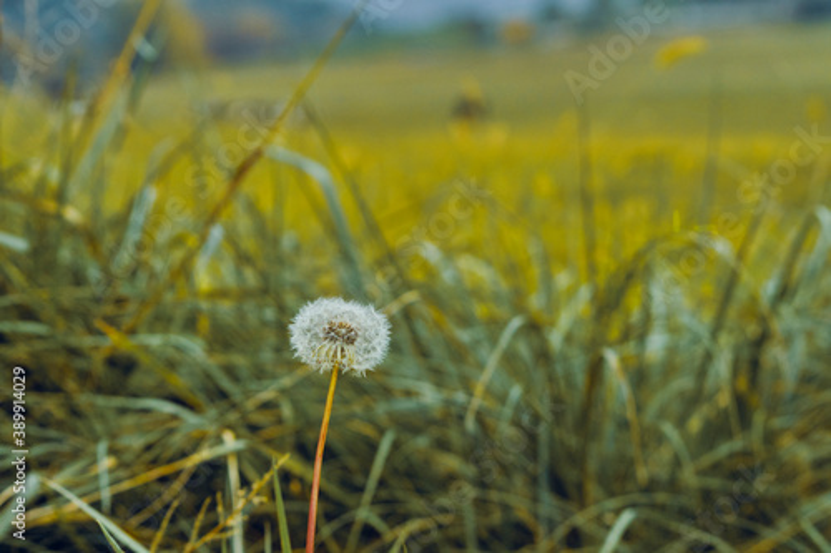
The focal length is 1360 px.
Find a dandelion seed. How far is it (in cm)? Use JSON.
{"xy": [339, 336], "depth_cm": 59.1}
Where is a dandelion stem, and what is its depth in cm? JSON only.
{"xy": [319, 464], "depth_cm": 58.4}
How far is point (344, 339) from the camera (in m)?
0.592
